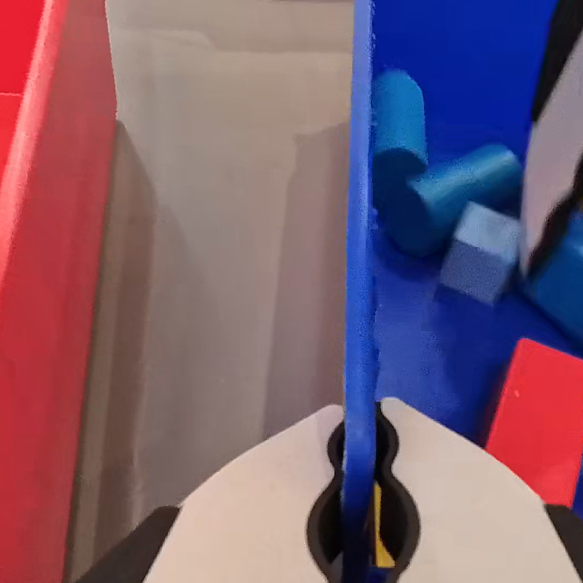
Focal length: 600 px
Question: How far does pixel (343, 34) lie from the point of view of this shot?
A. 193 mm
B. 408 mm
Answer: B

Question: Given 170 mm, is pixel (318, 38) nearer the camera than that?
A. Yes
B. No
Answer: B

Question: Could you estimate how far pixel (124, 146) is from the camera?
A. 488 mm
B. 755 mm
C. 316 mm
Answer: C

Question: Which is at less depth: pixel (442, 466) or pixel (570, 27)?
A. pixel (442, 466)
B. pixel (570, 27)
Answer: A

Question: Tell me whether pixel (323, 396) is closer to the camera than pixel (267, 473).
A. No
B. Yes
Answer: A

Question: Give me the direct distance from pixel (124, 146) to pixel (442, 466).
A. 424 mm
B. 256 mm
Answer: B

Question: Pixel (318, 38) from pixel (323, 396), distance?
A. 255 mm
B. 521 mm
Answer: A

